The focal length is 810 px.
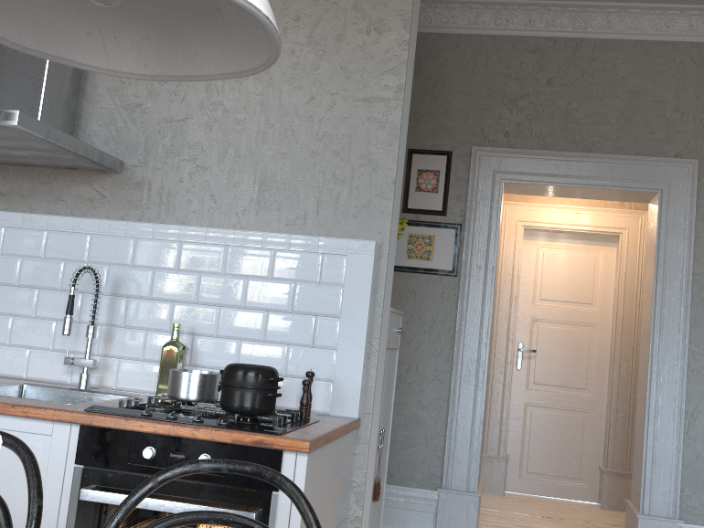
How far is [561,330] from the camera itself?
6.74 metres

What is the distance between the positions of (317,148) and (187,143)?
54 centimetres

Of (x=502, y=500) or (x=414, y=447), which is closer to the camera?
(x=414, y=447)

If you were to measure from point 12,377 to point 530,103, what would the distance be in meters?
3.35

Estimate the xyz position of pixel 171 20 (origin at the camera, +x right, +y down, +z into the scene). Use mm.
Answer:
(-222, -300, 997)

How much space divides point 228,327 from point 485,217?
2320mm

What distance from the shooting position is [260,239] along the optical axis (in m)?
3.13

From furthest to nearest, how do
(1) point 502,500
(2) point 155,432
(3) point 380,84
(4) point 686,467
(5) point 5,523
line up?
(1) point 502,500, (4) point 686,467, (3) point 380,84, (2) point 155,432, (5) point 5,523

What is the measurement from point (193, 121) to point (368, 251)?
3.00ft

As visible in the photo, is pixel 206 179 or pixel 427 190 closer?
pixel 206 179

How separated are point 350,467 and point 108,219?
137 cm

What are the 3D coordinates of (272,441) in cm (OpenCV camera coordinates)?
(-22, 50, 230)

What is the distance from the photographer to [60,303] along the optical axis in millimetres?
3263

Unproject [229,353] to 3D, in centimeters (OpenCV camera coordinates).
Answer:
(-46, 34, 311)

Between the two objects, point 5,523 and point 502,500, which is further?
point 502,500

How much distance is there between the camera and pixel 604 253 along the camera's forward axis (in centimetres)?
674

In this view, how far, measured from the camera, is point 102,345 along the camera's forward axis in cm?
321

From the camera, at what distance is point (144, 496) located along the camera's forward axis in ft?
4.68

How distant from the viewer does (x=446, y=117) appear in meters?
5.10

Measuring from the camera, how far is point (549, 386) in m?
6.72

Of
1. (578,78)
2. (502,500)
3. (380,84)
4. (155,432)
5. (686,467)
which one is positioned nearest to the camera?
(155,432)

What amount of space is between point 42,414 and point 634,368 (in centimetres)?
511

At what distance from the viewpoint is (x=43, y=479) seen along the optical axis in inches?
96.5
